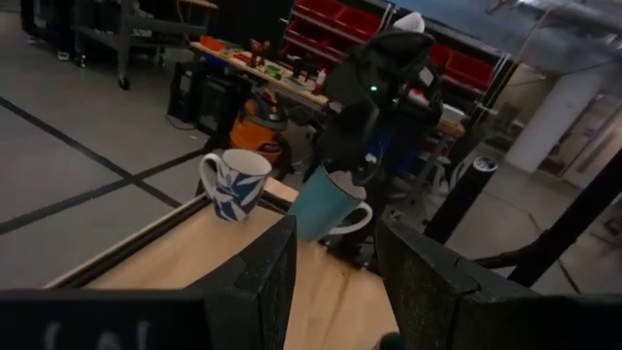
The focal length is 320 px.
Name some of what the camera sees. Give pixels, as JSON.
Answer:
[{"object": "pale grey-white mug", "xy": [326, 205]}]

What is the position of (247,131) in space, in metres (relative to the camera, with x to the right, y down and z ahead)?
(-0.565, -0.397, 2.709)

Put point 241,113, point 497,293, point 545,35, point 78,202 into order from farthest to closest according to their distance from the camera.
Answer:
point 545,35 → point 241,113 → point 78,202 → point 497,293

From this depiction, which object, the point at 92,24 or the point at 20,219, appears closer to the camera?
the point at 20,219

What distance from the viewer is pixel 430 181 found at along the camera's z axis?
309.5 centimetres

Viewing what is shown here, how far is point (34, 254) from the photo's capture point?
1462 millimetres

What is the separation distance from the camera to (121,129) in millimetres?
2635

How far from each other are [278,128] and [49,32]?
9.697 feet

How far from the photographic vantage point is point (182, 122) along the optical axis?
3.146 meters

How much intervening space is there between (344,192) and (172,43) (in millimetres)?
4124

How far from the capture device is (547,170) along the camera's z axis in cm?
484.4

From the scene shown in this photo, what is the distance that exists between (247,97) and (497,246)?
295.5 centimetres

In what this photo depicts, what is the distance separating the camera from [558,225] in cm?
62.2

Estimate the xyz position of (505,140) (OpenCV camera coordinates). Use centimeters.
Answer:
(295.0, -57.2, 477.6)

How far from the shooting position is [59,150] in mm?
2142

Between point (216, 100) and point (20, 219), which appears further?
point (216, 100)

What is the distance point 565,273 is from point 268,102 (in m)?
3.440

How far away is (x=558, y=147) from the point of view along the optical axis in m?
4.700
